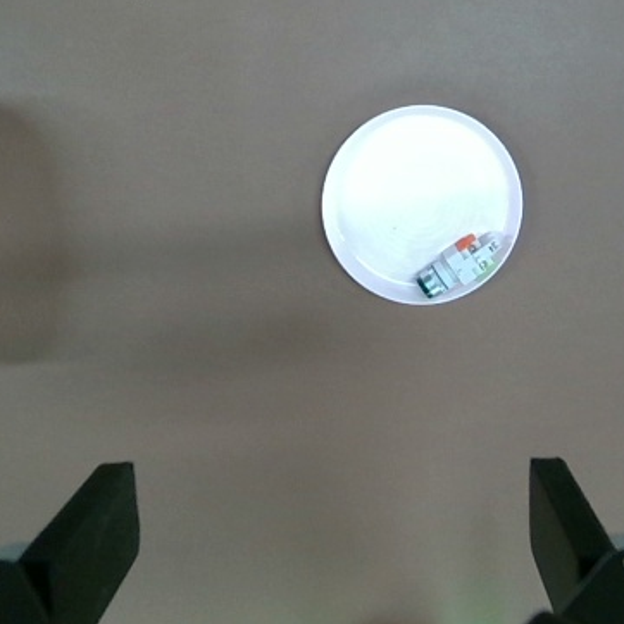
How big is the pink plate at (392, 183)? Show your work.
True span ≈ 18.5 cm
Edges: (321, 205), (521, 205)
Apparent span = 521 − 321 = 200 px
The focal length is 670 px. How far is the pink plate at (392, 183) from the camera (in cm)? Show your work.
Distance = focal length × true span ÷ apparent span = 670 × 18.5 ÷ 200 = 62.0 cm
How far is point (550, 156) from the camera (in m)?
0.62
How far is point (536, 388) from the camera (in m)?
0.66
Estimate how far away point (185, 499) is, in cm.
67.8
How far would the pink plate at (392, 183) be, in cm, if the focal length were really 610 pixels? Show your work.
Distance = focal length × true span ÷ apparent span = 610 × 18.5 ÷ 200 = 56.4 cm
